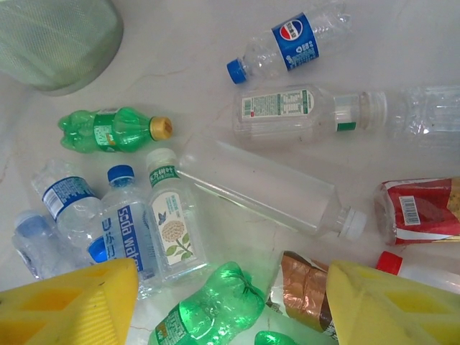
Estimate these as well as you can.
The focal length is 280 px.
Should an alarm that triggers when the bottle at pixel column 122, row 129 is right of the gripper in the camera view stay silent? yes
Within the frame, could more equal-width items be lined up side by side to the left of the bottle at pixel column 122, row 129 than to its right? no
